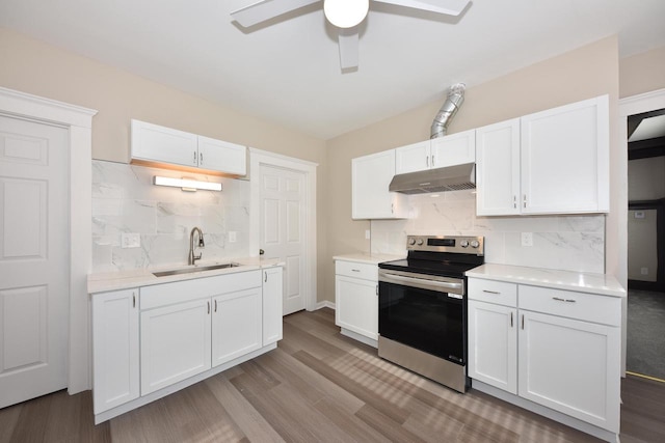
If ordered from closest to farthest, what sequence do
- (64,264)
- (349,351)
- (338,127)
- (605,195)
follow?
(605,195) < (64,264) < (349,351) < (338,127)

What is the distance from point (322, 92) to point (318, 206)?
5.80ft

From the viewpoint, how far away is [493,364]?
190 centimetres

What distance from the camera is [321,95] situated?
2.78m

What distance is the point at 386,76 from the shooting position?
95.0 inches

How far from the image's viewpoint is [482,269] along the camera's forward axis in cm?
213

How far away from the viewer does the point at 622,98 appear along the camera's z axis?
2150mm

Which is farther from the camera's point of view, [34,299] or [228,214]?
[228,214]

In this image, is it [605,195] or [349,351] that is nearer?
[605,195]

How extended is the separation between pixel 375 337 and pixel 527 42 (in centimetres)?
289

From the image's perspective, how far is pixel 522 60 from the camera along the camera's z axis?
7.18 ft

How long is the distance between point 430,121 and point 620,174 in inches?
65.7

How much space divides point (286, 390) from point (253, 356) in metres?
0.63

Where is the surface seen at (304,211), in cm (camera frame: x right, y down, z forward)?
(-42, -16, 394)

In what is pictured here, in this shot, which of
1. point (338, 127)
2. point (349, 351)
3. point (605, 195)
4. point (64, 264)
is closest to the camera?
point (605, 195)

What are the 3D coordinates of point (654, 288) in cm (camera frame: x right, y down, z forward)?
(591, 124, 470)

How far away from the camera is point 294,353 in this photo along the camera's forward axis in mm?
2648

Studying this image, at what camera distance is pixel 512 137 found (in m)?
2.04

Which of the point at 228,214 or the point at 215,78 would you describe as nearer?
the point at 215,78

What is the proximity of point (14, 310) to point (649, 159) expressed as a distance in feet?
29.7

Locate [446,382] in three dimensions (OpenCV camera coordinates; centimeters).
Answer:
(93, 131, 208)

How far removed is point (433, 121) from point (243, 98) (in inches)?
81.2

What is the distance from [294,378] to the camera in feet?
7.30
